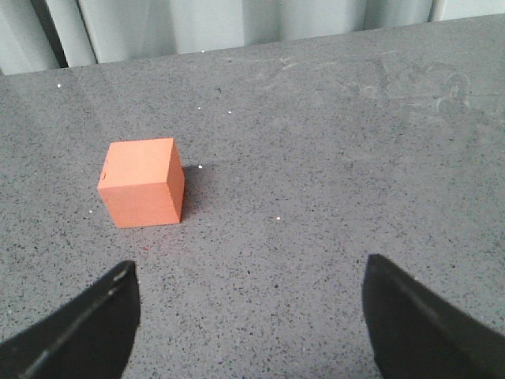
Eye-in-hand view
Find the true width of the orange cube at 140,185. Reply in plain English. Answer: Measured across, the orange cube at 140,185 comes to 8.7 cm.
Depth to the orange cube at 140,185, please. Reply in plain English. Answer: The range from the camera to the orange cube at 140,185 is 33.5 cm.
